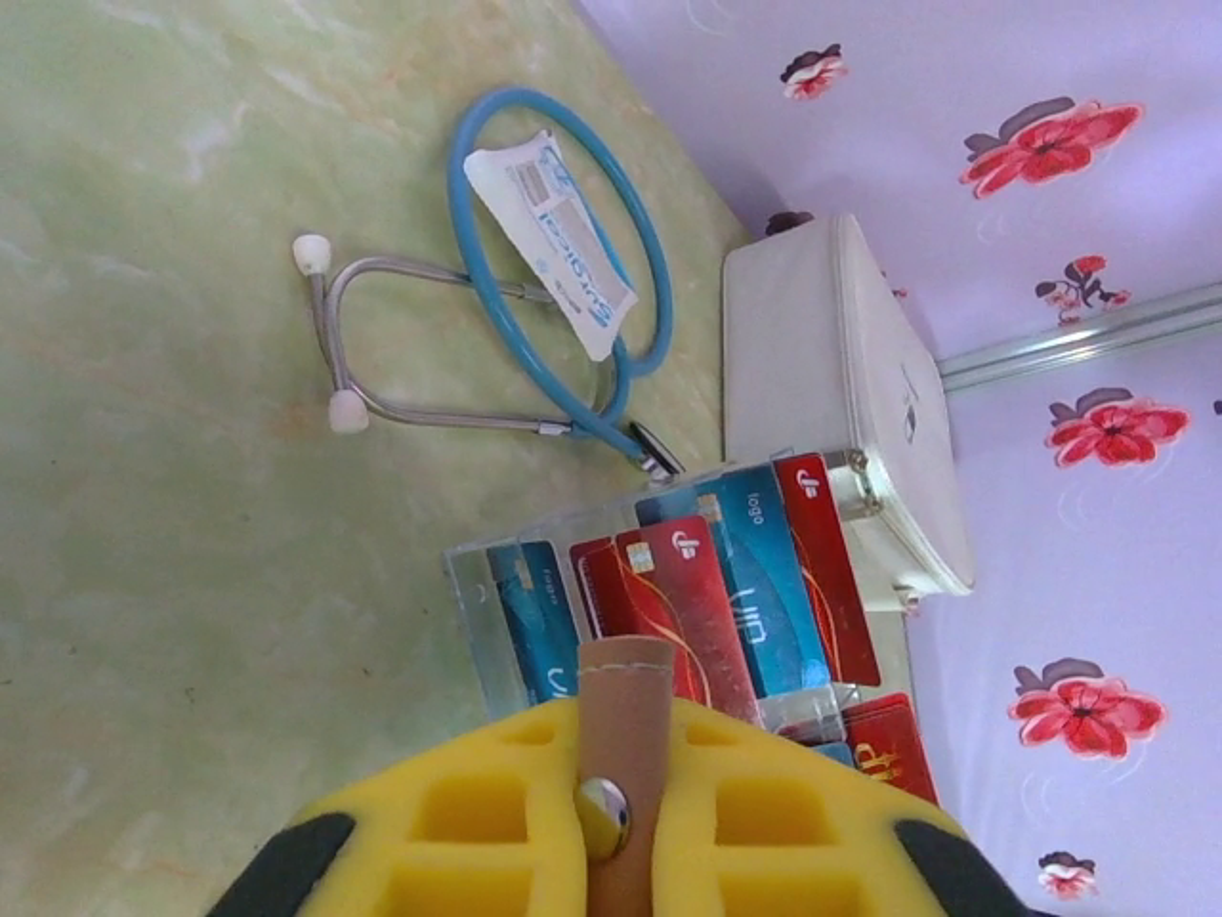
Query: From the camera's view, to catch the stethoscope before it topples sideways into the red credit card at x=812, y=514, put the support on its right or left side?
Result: right
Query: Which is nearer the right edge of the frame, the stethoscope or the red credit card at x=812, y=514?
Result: the red credit card
